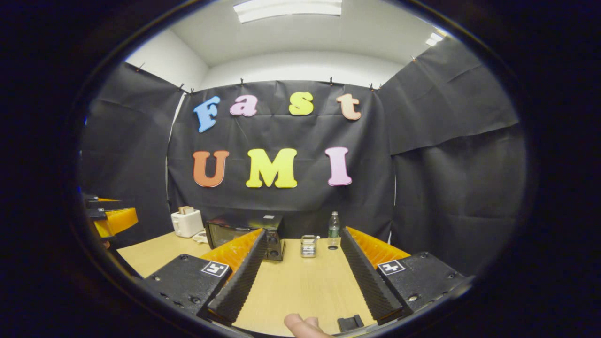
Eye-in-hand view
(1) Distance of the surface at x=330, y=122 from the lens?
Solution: 105.8 cm
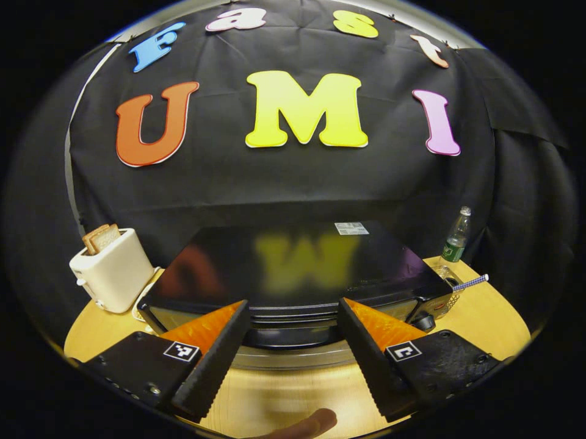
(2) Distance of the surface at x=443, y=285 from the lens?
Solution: 14.0 cm
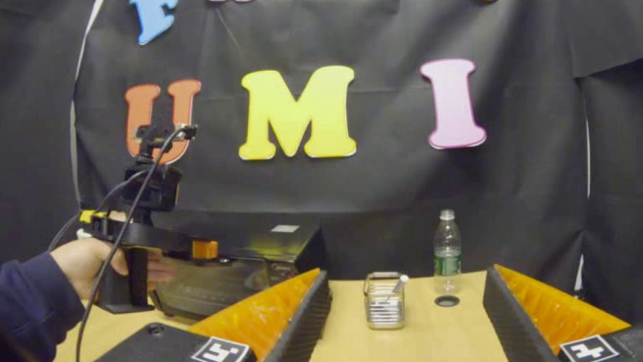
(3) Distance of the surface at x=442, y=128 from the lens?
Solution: 83.1 cm
